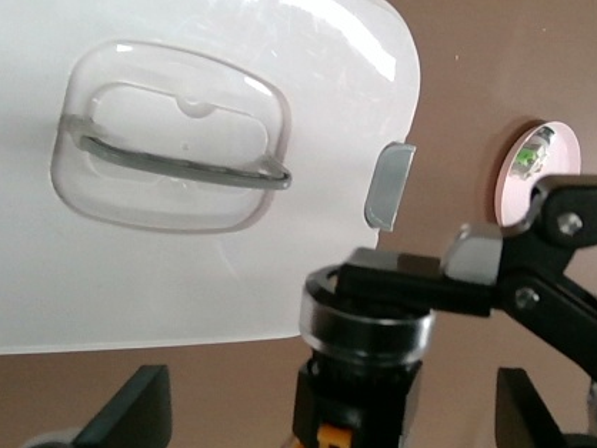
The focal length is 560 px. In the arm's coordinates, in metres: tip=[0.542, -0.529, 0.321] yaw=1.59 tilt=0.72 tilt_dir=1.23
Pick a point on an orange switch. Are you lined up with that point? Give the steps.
Orange switch: pixel (359, 388)
Spot straight below the gripper: (140, 231)
Offset right in the picture ~ 0.012 m
Offset up in the picture ~ -0.004 m
Picture right, in the arm's axes = (cos(yaw), sin(yaw)) = (cos(1.59), sin(1.59)) = (-0.019, 1.000)
Picture up, in the arm's axes = (-sin(yaw), cos(yaw)) = (-1.000, -0.019)
Move = offset right * picture right + offset up * picture up = 0.012 * (-0.019, 1.000) + (-0.004) * (-1.000, -0.019) = (0.004, 0.012) m
New position = tip + move = (0.542, -0.529) + (0.004, 0.012) = (0.546, -0.517) m
Length of the move = sqrt(0.004**2 + 0.012**2) = 0.013 m
Lined up (within 0.02 m)? 0.013 < 0.02, so yes
